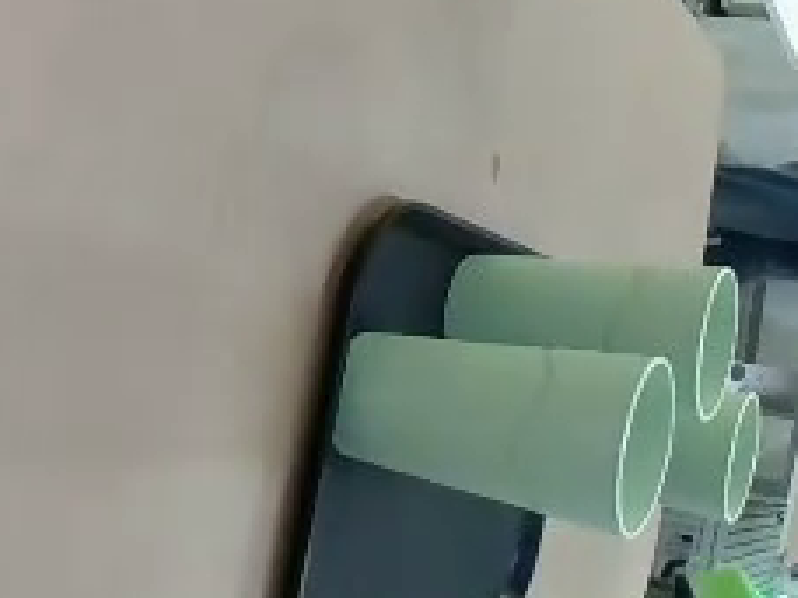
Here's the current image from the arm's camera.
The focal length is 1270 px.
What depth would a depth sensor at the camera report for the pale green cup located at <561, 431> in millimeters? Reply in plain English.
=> Along the camera's viewing axis, the pale green cup located at <561, 431> is 555mm out.
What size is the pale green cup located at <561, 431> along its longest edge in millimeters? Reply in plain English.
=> The physical length of the pale green cup located at <561, 431> comes to roughly 167mm.
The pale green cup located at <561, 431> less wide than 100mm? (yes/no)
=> Yes.
